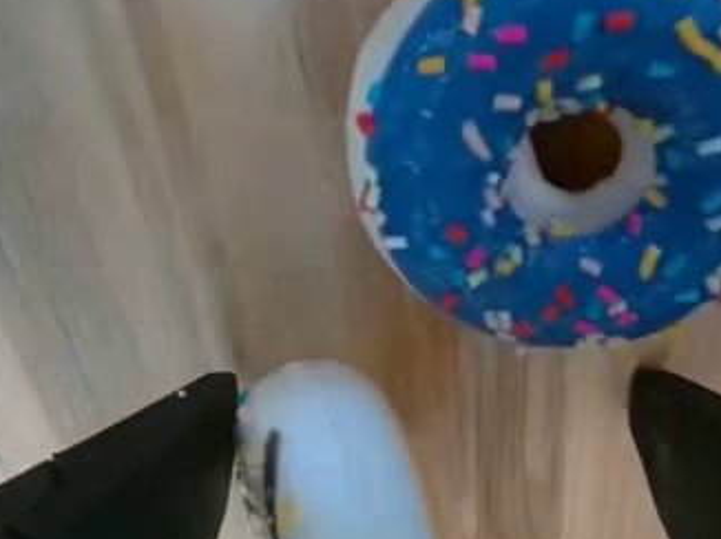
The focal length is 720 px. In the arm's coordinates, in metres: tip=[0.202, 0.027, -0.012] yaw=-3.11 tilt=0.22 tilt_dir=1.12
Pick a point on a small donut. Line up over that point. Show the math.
Small donut: pixel (339, 520)
Where the gripper would land: (445, 395)
Offset right in the image ≈ -0.013 m
Offset up in the image ≈ -0.005 m
Image right, in the arm's axes = (cos(yaw), sin(yaw)) = (cos(-3.11), sin(-3.11)) = (-1.000, -0.032)
Image up, in the arm's axes = (-sin(yaw), cos(yaw)) = (0.032, -1.000)
Move = offset right · image right + offset up · image up = -0.013 · (-1.000, -0.032) + (-0.005) · (0.032, -1.000) = (0.013, 0.005) m
New position = tip + move = (0.202, 0.027) + (0.013, 0.005) = (0.215, 0.032) m
Length of the move = √(0.013² + 0.005²) = 0.014 m
Lined up to begin with (within 0.02 m)? 0.014 < 0.02, so yes
